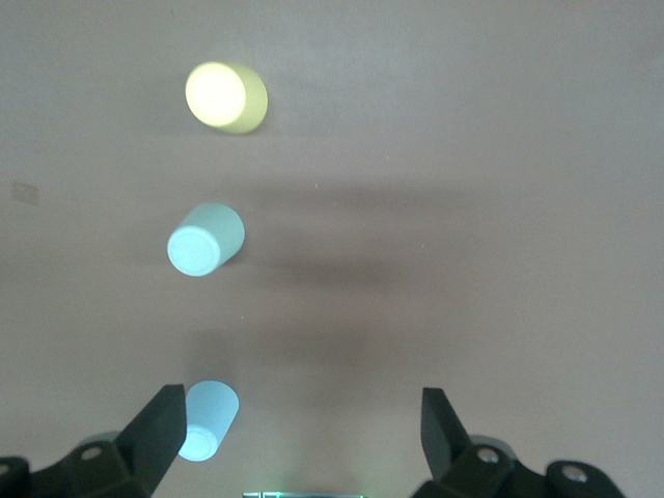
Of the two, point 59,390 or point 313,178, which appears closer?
point 313,178

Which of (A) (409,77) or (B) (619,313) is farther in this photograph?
(B) (619,313)

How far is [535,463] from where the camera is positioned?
0.607m

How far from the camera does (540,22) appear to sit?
1.416 feet

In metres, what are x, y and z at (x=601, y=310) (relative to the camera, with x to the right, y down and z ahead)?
(0.357, 0.081, 0.533)

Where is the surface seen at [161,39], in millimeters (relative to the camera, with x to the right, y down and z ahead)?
(-190, -231, 435)

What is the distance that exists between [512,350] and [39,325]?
0.642 metres

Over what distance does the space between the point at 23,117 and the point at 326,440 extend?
571 millimetres

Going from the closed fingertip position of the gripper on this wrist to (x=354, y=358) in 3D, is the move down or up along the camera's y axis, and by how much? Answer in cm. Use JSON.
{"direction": "down", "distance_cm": 8.8}

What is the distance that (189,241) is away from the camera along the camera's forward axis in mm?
416

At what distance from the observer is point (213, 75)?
36.9cm

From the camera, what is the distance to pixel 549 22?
432 mm

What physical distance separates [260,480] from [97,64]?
60.7cm

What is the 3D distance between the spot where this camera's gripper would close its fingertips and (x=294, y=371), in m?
0.411

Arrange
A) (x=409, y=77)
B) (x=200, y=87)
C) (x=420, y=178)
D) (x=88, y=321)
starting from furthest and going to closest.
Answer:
(x=88, y=321) → (x=420, y=178) → (x=409, y=77) → (x=200, y=87)

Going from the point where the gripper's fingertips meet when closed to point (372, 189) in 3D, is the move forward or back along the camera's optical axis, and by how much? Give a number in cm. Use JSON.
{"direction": "forward", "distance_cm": 32.1}

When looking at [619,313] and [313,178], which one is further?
[619,313]

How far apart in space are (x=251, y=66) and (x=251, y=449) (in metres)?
0.526

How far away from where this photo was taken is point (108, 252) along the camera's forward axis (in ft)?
1.663

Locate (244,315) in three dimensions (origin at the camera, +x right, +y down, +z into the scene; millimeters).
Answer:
(-120, 87, 533)

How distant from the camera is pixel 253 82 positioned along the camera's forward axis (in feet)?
1.370

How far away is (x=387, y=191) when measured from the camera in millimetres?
485

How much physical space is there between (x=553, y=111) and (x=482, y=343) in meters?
0.305

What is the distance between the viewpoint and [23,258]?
1.665ft

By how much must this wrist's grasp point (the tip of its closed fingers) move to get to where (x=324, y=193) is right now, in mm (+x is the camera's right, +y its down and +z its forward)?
(-2, -129, 323)

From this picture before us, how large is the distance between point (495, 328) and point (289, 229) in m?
0.305

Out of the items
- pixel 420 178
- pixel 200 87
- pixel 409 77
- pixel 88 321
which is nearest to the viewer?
pixel 200 87
